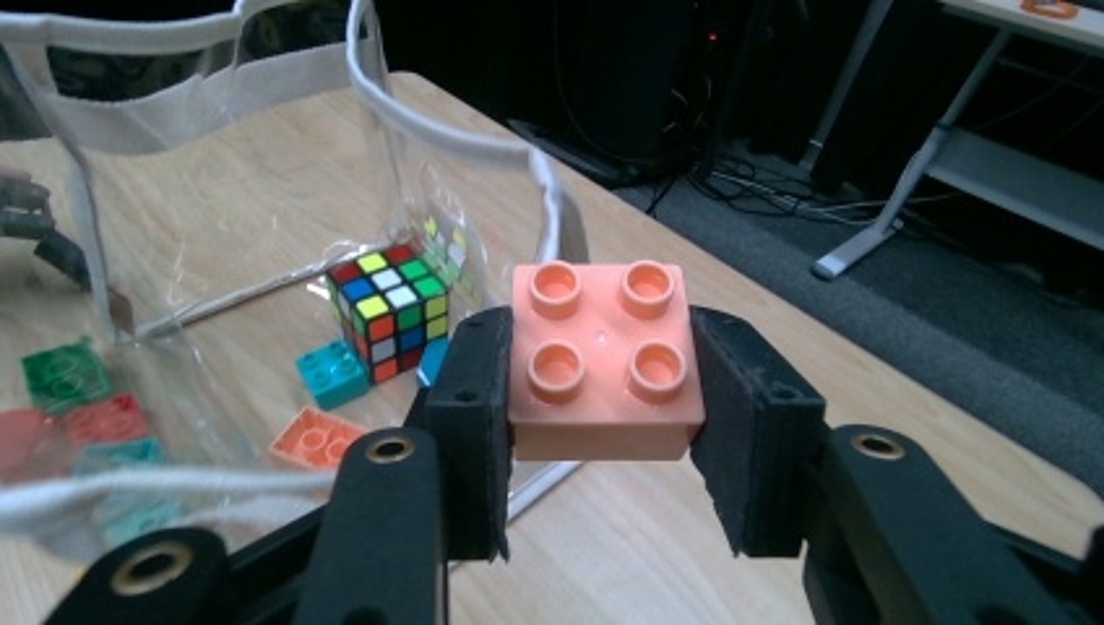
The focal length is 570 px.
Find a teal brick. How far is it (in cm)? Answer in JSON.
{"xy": [331, 376], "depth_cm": 33.5}
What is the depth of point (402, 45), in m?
1.755
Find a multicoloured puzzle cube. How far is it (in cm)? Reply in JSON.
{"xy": [391, 305], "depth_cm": 33.1}
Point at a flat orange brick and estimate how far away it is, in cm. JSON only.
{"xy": [316, 436], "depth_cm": 30.4}
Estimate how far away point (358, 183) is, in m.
0.522
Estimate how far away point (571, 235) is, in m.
0.188
